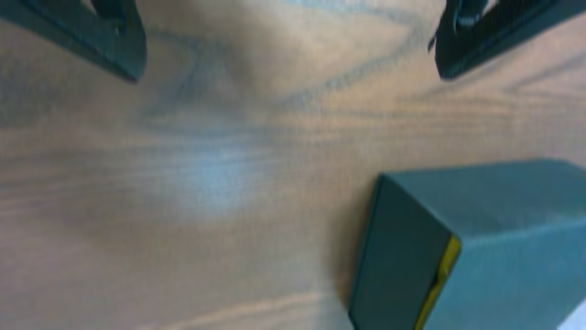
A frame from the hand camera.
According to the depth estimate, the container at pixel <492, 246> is 180 mm from the camera.
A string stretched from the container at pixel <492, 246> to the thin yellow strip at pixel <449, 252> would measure 27 mm.
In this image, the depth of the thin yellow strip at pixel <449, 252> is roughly 180 mm.
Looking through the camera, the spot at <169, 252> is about 222 mm away.
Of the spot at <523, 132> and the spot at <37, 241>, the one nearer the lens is the spot at <37, 241>.
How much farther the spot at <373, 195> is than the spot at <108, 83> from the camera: 95 mm.
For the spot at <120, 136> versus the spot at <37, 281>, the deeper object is the spot at <37, 281>.
